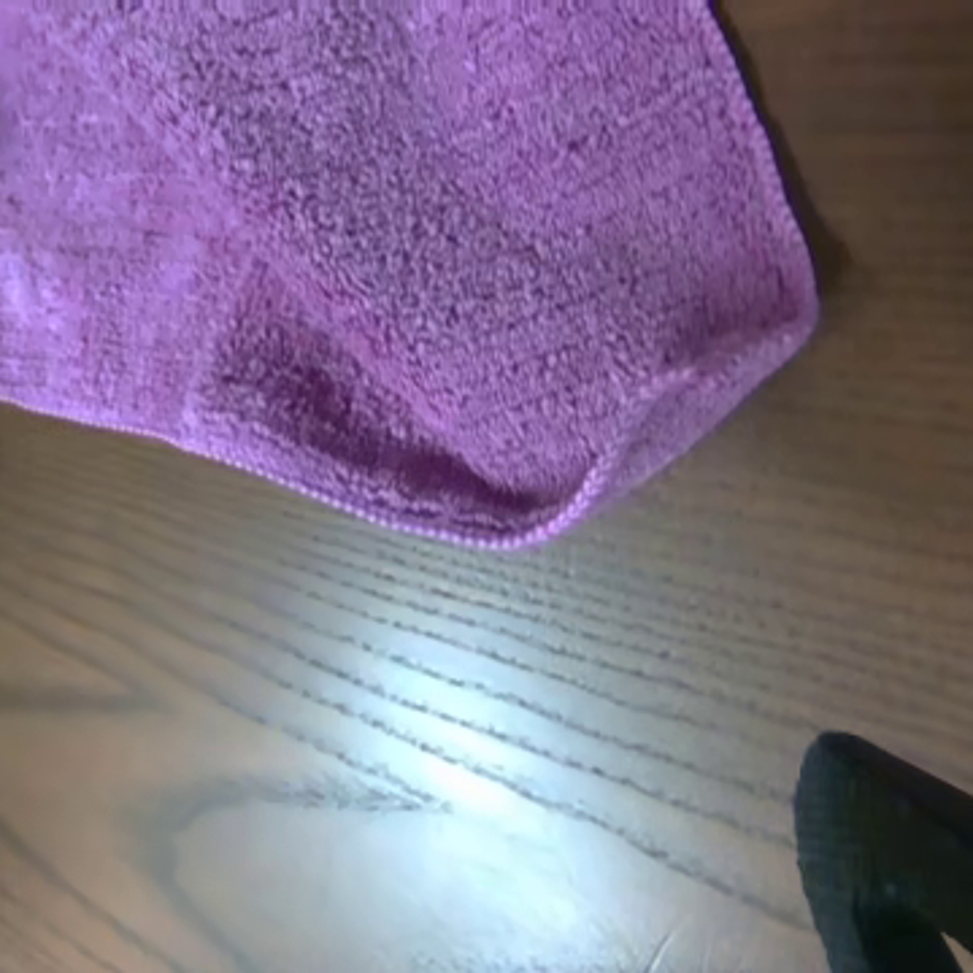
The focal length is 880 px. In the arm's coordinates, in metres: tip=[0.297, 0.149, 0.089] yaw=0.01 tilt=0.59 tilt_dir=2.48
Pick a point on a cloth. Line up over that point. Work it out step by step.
Cloth: pixel (371, 244)
Spot straight below the gripper: (587, 620)
Error right in the picture ≈ -0.045 m
Error up in the picture ≈ 0.079 m
Picture right, in the arm's axes = (cos(yaw), sin(yaw)) = (cos(0.01), sin(0.01)) = (1.000, 0.010)
Picture up, in the arm's axes = (-sin(yaw), cos(yaw)) = (-0.010, 1.000)
Move = error right × picture right + error up × picture up = -0.045 × (1.000, 0.010) + 0.079 × (-0.010, 1.000) = (-0.046, 0.079) m
Goal = tip + move = (0.297, 0.149) + (-0.046, 0.079) = (0.251, 0.228) m
Distance to move = √((-0.046)² + 0.079²) = 0.091 m
Lined up before moving (within 0.02 m)? 0.091 ≥ 0.02, so no
